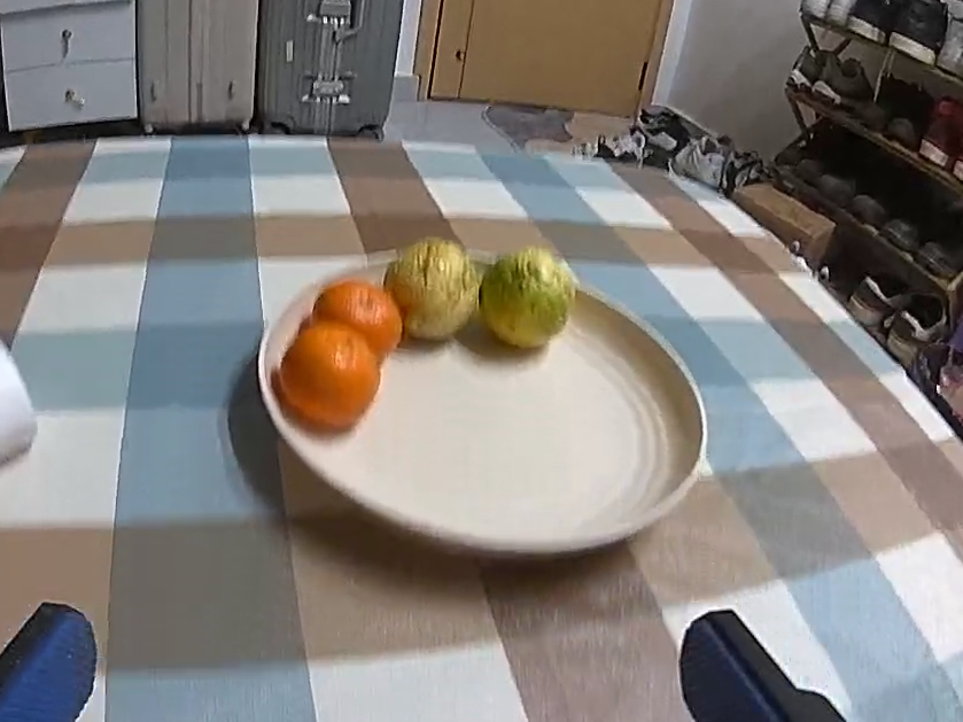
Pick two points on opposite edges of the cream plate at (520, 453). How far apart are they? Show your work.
Actual size ≈ 22.1 cm
Edge pixels: (265, 403), (706, 437)
Size in pixels = √((706 - 265)² + (437 - 403)²) = 442 px
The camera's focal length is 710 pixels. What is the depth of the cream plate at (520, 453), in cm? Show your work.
Distance from the camera = focal length × actual size / size in pixels = 710 × 22.1 / 442 = 35.5 cm
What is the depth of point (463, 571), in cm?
29.1
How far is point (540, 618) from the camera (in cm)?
27.5
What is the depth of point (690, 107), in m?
2.601
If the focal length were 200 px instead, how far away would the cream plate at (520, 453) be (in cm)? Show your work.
Distance from the camera = focal length × actual size / size in pixels = 200 × 22.1 / 442 = 10.0 cm
